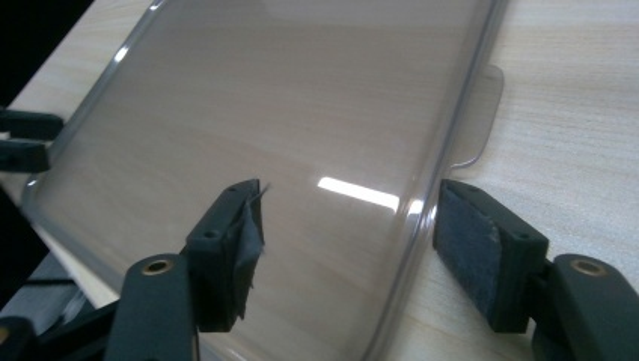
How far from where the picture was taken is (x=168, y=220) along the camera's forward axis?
0.203m

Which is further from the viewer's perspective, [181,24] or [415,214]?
[181,24]

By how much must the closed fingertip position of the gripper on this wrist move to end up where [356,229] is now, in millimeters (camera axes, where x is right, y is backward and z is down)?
(7, -24, 14)

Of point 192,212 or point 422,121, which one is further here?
point 192,212

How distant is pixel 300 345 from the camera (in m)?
0.137

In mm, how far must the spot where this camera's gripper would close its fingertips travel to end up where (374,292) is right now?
38

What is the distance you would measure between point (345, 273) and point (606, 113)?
11.5cm

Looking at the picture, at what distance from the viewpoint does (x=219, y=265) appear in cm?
6.7

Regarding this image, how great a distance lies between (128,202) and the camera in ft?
0.748

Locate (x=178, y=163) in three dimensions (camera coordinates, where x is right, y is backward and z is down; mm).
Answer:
(-95, -222, -12)

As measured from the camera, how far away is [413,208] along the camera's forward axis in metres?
0.125

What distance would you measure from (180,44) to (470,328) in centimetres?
30.2

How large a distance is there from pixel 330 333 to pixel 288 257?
0.127ft

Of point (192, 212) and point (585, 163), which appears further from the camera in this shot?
point (192, 212)

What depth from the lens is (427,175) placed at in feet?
0.433

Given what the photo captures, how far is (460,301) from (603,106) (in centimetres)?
9.3

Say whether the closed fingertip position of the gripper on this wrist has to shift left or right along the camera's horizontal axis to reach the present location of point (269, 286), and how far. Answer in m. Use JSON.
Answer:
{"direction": "left", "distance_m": 0.032}

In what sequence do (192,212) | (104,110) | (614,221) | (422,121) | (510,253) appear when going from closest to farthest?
(510,253)
(614,221)
(422,121)
(192,212)
(104,110)

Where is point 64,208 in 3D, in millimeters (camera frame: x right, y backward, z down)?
(-209, -266, 23)

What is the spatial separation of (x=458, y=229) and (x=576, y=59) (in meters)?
0.103

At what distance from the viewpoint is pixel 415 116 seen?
157mm

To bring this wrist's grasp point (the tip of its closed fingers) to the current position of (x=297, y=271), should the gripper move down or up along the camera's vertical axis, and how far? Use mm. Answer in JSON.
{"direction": "down", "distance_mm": 34}

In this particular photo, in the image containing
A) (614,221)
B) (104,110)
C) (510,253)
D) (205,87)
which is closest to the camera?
(510,253)

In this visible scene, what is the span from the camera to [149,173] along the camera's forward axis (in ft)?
0.756

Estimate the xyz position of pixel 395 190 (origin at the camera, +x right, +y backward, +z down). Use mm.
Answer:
(32, -137, 4)

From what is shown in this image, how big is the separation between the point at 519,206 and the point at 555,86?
5.4 cm

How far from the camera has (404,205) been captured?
5.07 inches
